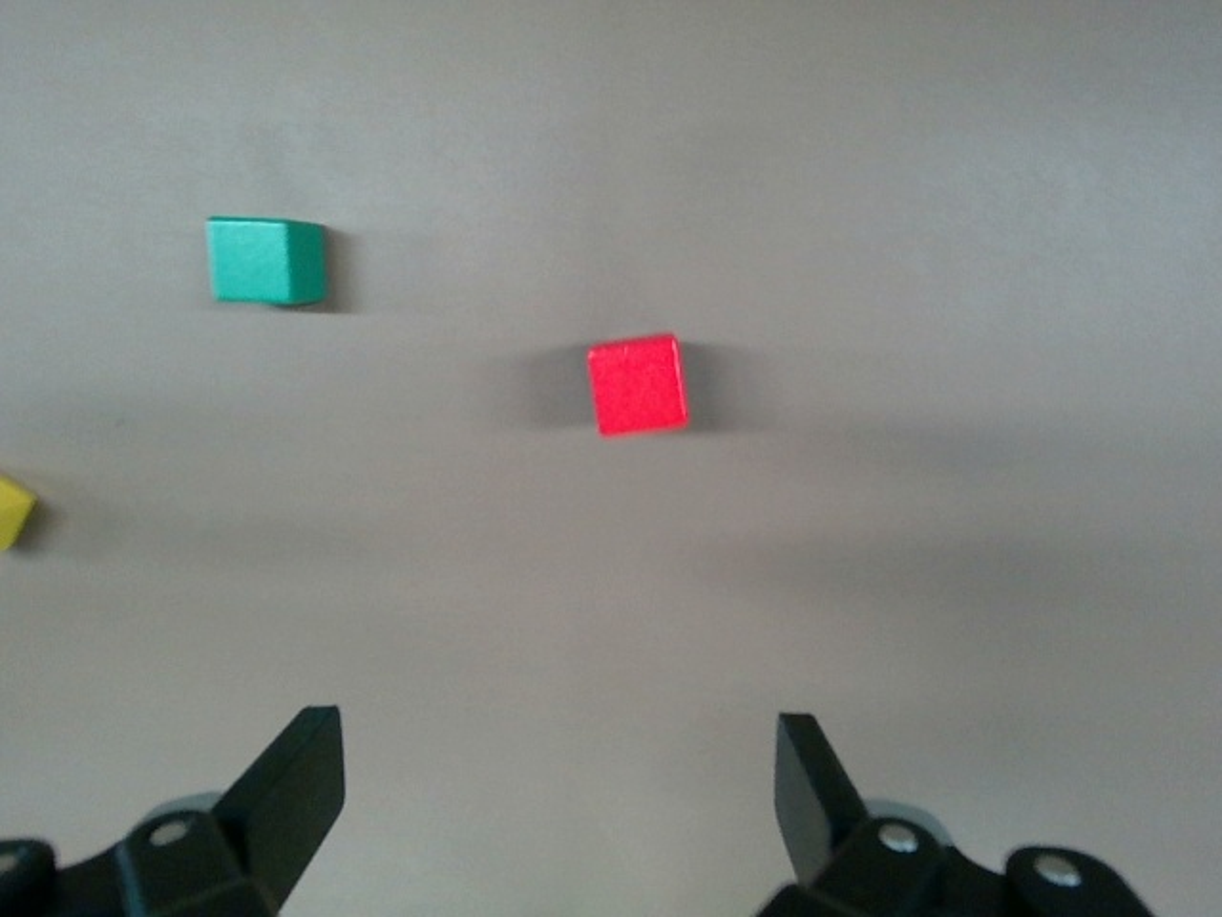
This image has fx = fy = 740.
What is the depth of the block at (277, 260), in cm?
43.1
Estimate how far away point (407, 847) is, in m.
0.60
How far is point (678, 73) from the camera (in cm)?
45.1
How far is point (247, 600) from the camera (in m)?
0.55
